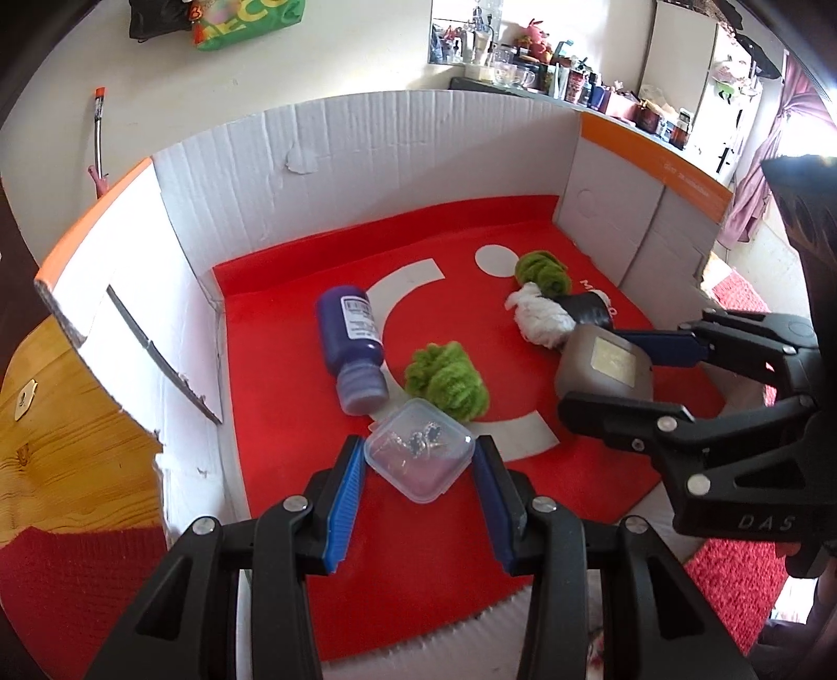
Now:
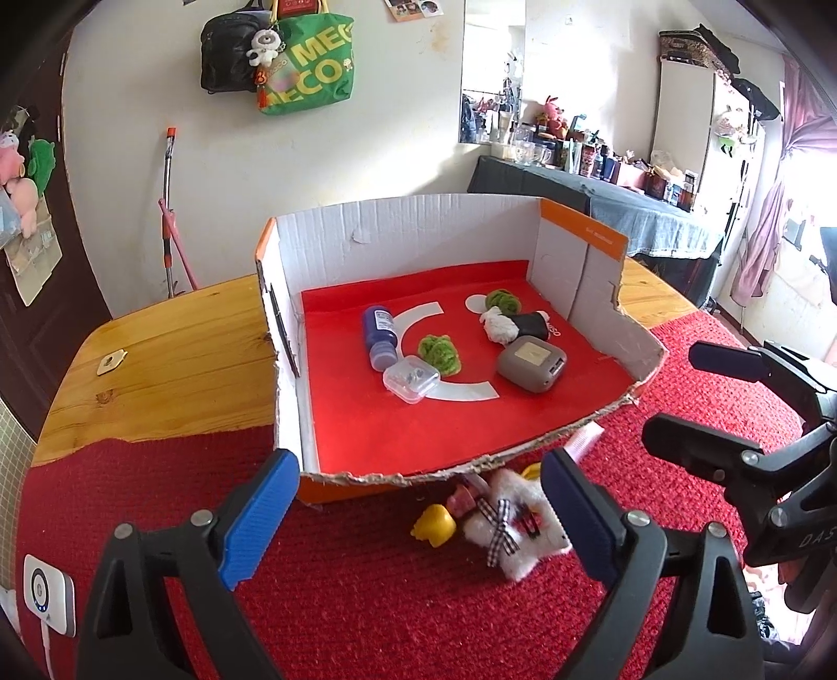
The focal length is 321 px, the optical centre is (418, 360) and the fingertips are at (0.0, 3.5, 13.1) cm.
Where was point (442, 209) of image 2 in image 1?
[439, 113]
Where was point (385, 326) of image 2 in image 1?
[363, 331]
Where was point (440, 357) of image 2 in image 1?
[454, 392]
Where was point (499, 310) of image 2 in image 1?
[537, 288]
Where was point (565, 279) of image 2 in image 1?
[619, 230]
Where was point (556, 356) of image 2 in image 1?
[644, 363]
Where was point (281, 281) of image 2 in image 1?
[174, 256]
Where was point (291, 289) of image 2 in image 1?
[195, 265]
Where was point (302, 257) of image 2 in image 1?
[202, 210]
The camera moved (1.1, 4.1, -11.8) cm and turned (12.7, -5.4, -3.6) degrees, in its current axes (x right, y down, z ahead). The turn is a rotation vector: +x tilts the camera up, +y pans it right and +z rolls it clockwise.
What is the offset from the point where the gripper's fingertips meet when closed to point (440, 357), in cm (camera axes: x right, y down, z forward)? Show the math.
Same point in image 1: (454, 392)
Lens distortion: small
Corrected for the turn = (454, 392) rotated by (-12.7, 5.4, 3.6) degrees = (483, 471)
Parallax in y = 471 − 357 = 114 px
Pixels from centre = 471 − 360 = 111 px
Depth = (focal length × move down − pixels from centre × move ahead) ÷ parallax = (321 × 4.1 − 111 × (-11.8)) ÷ 114 = (1316.1 − (-1309.8)) ÷ 114 = 2625.9 ÷ 114 = 23.0 cm
Right of the camera = (x − centre x) × depth ÷ focal length = (440 − 418) × 23.0 ÷ 321 = 1.6 cm
Down from the camera = (y − centre y) × depth ÷ focal length = (357 − 360) × 23.0 ÷ 321 = -0.2 cm
Offset = (right, down, depth) − fingertips = (1.6, -0.2, 23.0) − (0.0, 3.5, 13.1) = (1.6, -3.7, 9.9) cm
Would closing now pinch that exact spot? no
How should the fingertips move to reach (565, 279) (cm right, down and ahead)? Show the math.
Same point in image 1: (619, 230)
Lens distortion: too large to triangulate
Estimated depth ≈ 29.8 cm
Right of the camera ≈ 15.1 cm
Down from the camera ≈ -8.4 cm
Offset = (right, down, depth) − fingertips = (15.1, -8.4, 29.8) − (0.0, 3.5, 13.1) = (15.1, -11.9, 16.7) cm
Would closing now pinch that exact spot? no
